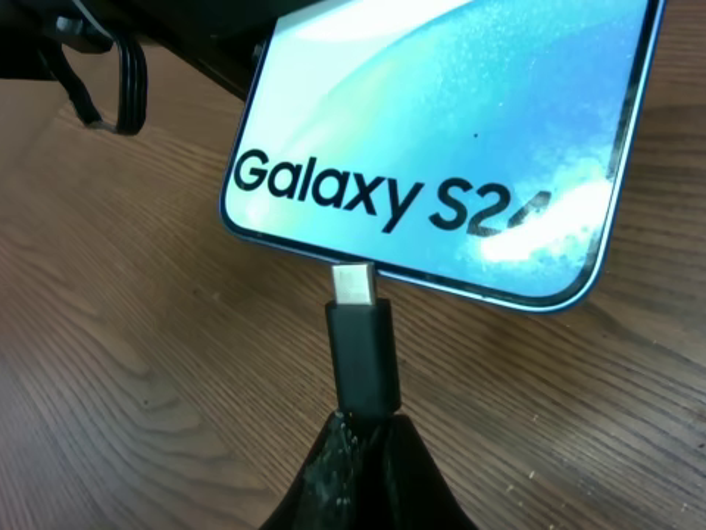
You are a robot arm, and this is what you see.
Question: Tell me how far into the scene the charger connector seen at <362, 346> sits, measured from the camera. (Unit: inches) Reply in plain English.
Answer: Maybe 3.4 inches.

Question: Quick sanity check: the spot at pixel <500, 463> more than 4 inches out from the camera?
Answer: yes

Question: Please report the distance between the lens and the spot at pixel <118, 236>. (Unit: inches) Reply in plain English.
Answer: Somewhere near 17.4 inches.

Question: Is the spot at pixel <375, 374> nearer to the camera than the spot at pixel <521, 502>, or the other way round? Reply in plain English.
Answer: The spot at pixel <375, 374> is the nearer one.

Question: I want to know how far the spot at pixel <77, 92> is from the camera. (Unit: inches) Reply in plain English.
Answer: I'd say 7.9 inches.

